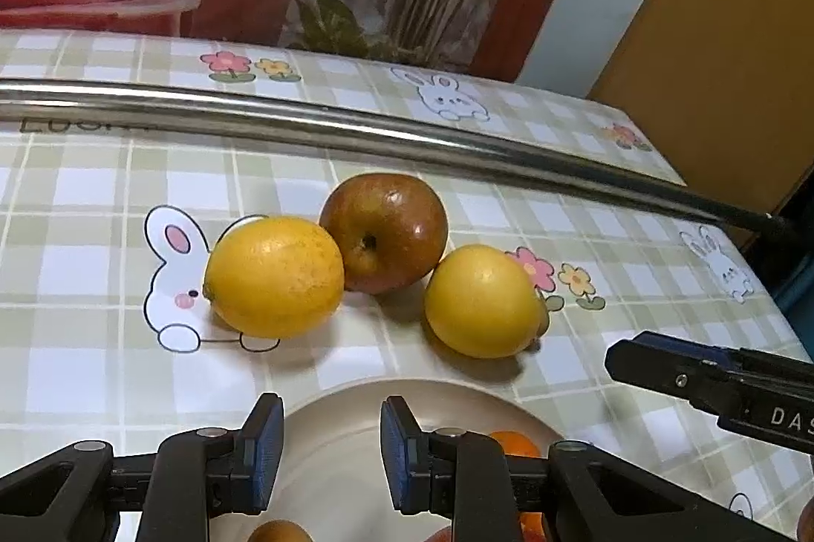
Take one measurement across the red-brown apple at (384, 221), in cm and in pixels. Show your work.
True size ≈ 6.0 cm
Endpoints: (364, 173), (410, 285)
Apparent size = √((410 - 364)² + (285 - 173)²) = 121 px
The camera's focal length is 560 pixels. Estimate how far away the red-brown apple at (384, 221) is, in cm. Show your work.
Distance from the camera = focal length · true size / apparent size = 560 · 6.0 / 121 = 27.8 cm
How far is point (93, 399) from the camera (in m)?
0.218
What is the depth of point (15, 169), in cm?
28.7
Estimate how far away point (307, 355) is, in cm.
26.5
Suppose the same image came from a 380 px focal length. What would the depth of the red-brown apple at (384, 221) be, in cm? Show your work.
Distance from the camera = focal length · true size / apparent size = 380 · 6.0 / 121 = 18.8 cm
